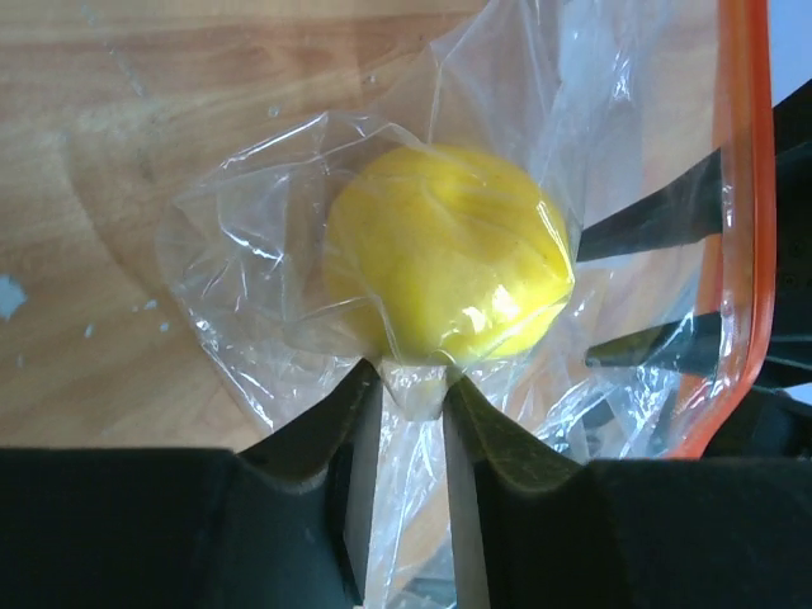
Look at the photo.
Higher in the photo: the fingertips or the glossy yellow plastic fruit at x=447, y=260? the glossy yellow plastic fruit at x=447, y=260
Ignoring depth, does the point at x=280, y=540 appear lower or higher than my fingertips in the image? lower
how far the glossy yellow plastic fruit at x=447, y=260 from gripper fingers 3.6cm
